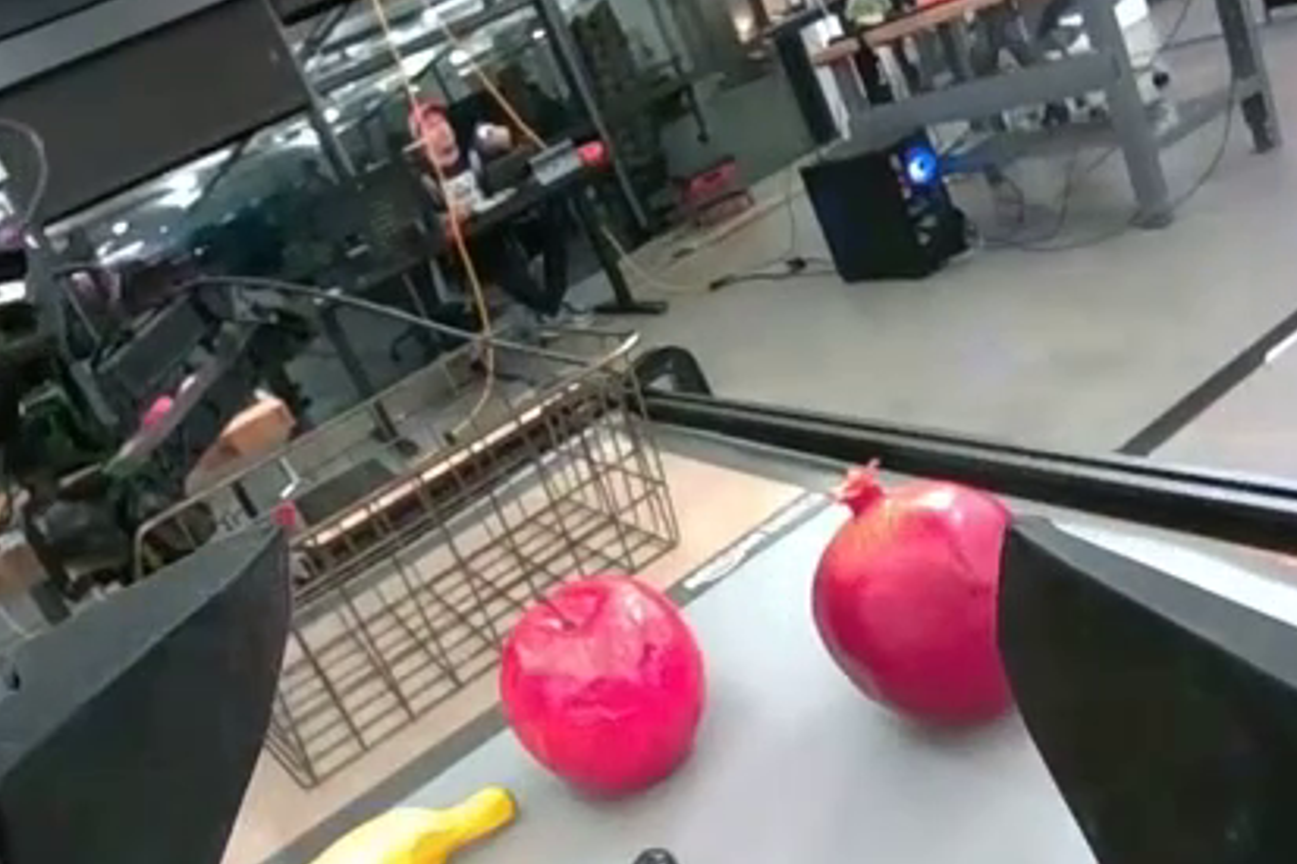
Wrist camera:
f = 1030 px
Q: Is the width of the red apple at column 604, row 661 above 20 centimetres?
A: no
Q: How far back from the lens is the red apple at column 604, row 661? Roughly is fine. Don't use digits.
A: thirty-eight centimetres
